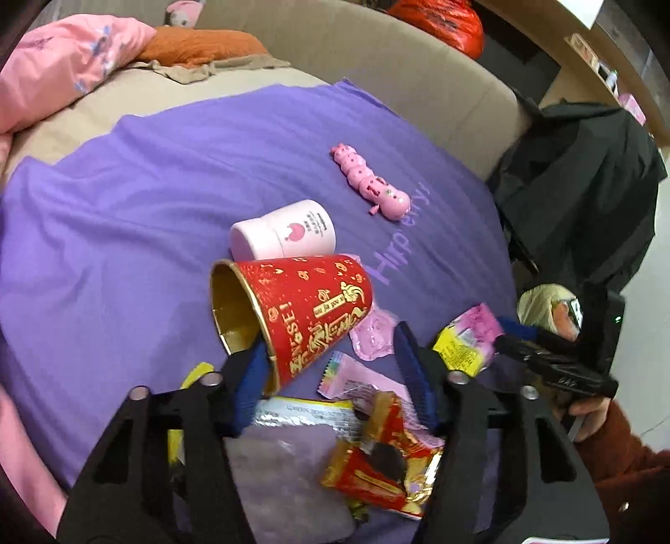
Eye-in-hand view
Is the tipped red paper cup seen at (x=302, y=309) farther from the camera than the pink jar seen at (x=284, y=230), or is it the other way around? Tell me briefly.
The pink jar is farther.
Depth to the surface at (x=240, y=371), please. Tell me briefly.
Maybe 81 millimeters.
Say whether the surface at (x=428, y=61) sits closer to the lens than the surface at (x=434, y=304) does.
No
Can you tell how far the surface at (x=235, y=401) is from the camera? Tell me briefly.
Around 68 millimeters.
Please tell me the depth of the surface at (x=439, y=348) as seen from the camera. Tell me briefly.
186 millimeters from the camera.
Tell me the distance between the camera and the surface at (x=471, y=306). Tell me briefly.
That's 255 millimeters.
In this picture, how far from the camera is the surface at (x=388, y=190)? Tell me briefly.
Approximately 284 millimeters.
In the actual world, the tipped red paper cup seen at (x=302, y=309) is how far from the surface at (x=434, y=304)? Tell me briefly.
I'd say 166 millimeters.
